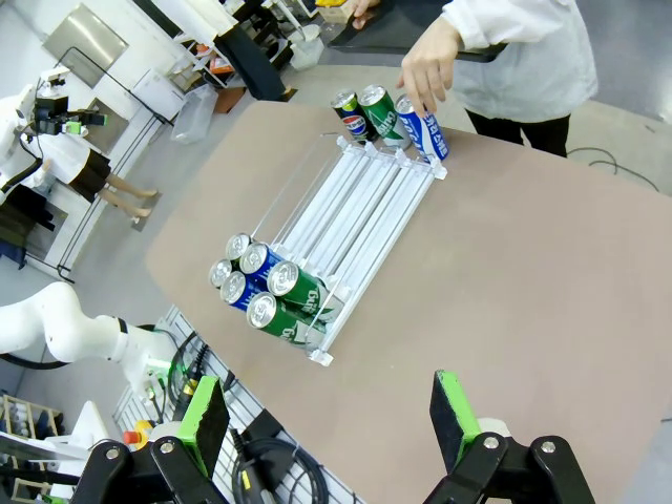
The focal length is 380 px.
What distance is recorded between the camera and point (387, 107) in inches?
24.07

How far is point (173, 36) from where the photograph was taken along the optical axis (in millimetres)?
3645

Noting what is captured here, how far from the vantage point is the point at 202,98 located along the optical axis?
3191 millimetres

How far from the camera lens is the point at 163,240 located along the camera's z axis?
1.004 meters

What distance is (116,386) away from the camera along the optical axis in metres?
2.373

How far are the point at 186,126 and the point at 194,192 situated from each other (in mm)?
2604

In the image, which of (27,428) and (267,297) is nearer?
(267,297)

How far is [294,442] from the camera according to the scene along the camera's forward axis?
0.709m

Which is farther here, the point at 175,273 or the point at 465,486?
the point at 175,273

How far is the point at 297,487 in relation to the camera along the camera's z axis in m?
0.665

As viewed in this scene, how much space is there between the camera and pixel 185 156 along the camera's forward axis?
125.55 inches

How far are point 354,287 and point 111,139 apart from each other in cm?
437.5

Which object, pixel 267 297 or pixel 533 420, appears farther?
pixel 267 297

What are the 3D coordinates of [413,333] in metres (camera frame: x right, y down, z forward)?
(0.110, 0.104, 0.537)

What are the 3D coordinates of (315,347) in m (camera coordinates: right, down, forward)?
(-0.032, 0.134, 0.586)

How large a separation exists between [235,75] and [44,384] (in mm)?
3843

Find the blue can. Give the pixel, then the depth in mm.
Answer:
[423,129], 571 mm

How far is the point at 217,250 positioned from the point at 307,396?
0.424 m
